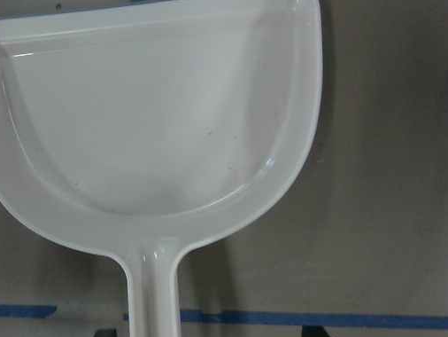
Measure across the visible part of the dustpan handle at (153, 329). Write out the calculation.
Actual size ~ 2.9 cm
Endpoints: (130, 330), (179, 328)
Size in the image = sqrt((179 - 130)**2 + (330 - 328)**2) = 49 px
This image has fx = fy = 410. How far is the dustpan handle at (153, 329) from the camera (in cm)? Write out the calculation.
Depth = focal length * actual size / size in the image = 410 * 2.9 / 49 = 24.3 cm
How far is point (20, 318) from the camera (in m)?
0.325
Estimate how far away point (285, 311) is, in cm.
31.2
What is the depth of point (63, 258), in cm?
31.9
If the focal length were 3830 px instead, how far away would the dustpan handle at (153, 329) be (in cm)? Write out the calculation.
Depth = focal length * actual size / size in the image = 3830 * 2.9 / 49 = 226.7 cm
